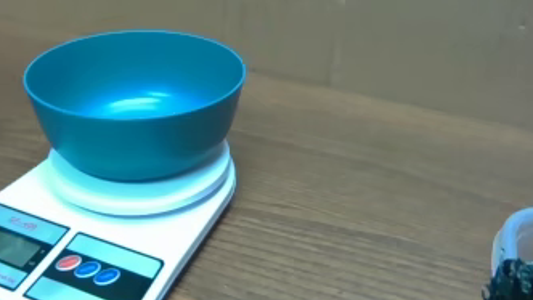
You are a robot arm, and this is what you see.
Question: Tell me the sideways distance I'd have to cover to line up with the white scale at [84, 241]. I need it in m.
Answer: Left 0.102 metres

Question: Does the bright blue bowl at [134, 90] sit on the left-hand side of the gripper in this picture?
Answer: Yes

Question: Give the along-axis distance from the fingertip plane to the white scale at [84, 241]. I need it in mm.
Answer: 198 millimetres

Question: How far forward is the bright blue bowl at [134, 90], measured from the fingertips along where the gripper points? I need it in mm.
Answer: 363 millimetres

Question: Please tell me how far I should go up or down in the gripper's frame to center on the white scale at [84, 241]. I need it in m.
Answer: Down 0.159 metres

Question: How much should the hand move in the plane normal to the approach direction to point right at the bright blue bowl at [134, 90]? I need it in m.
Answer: Left 0.098 metres / down 0.124 metres

